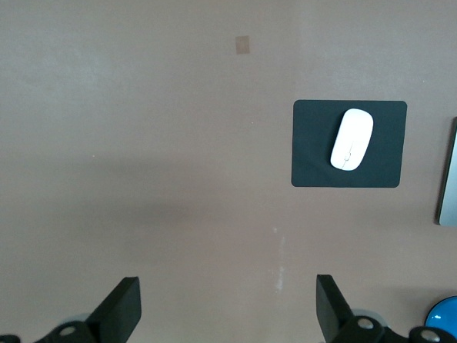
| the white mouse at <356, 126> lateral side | right |
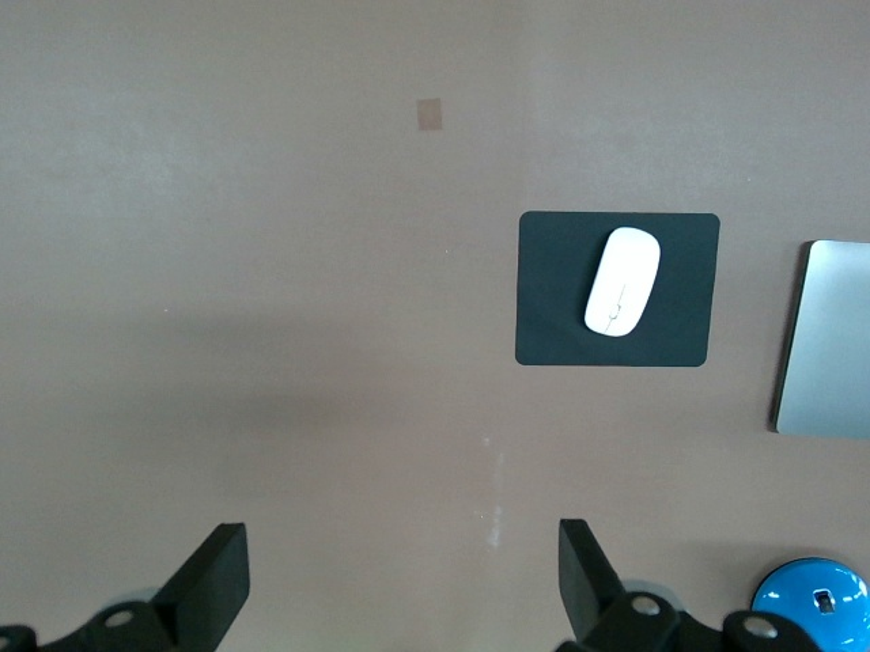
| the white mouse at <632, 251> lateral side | right |
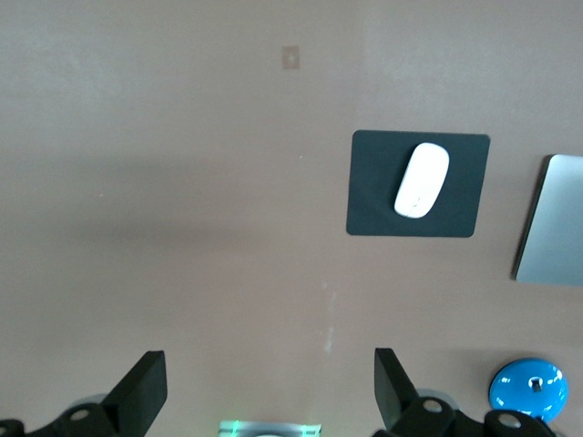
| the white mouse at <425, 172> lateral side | right |
